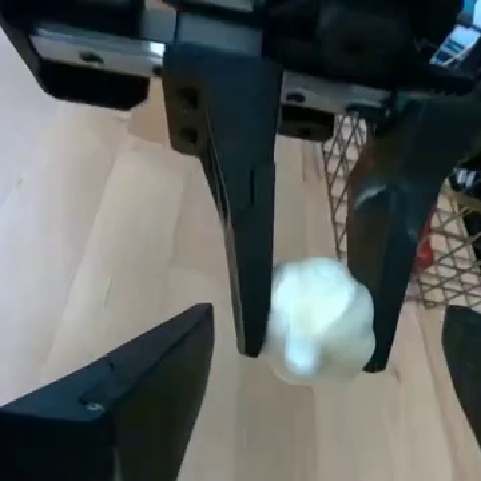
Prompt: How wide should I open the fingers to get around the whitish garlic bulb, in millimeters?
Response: 28 mm

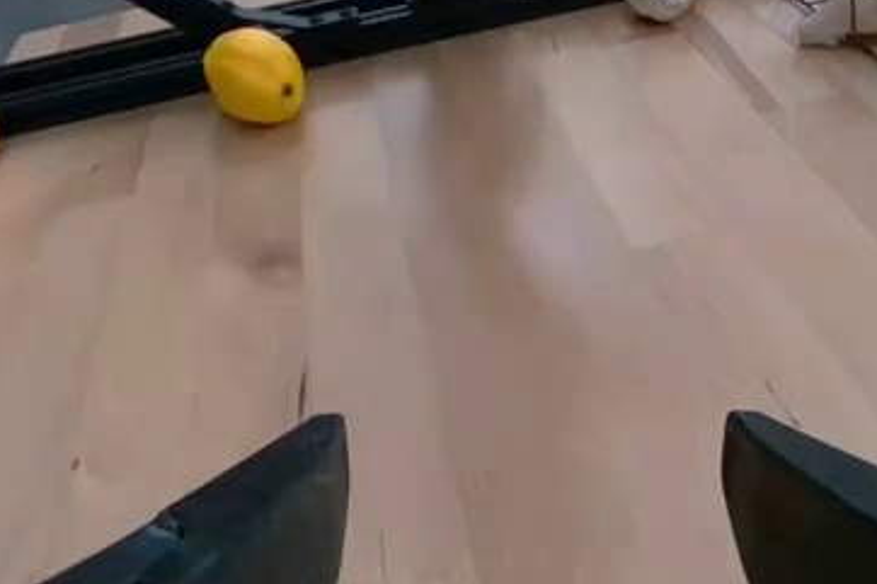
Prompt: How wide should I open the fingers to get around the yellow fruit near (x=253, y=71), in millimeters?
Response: 54 mm

